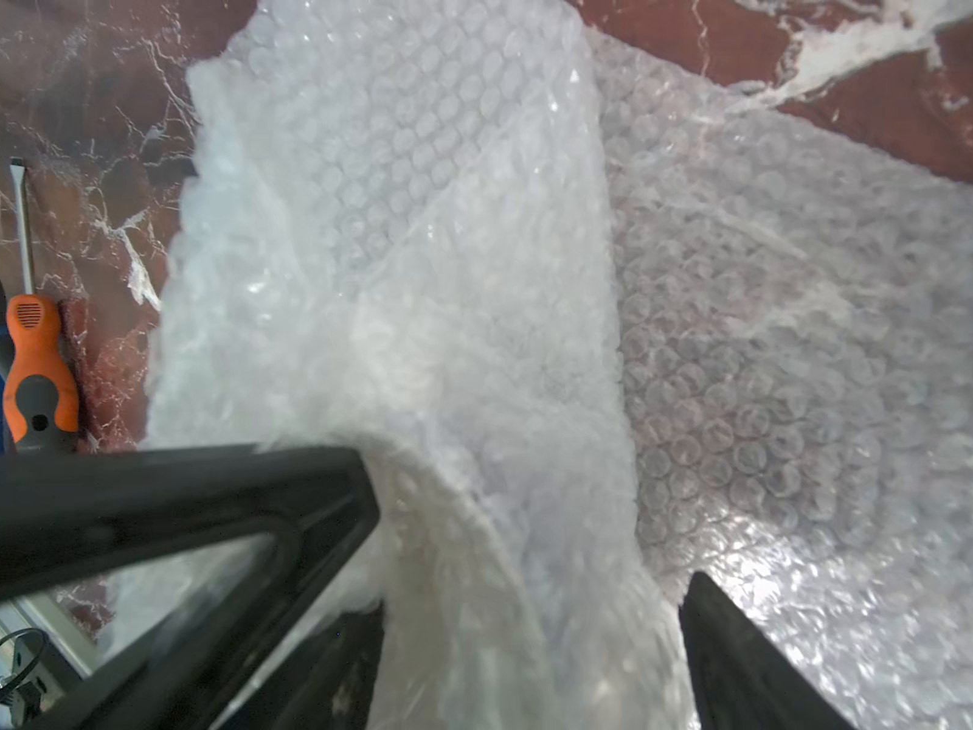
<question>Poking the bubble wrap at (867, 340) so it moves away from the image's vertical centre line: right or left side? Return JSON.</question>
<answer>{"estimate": "left"}</answer>
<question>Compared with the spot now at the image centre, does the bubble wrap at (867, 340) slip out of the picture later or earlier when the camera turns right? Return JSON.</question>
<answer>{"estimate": "later"}</answer>
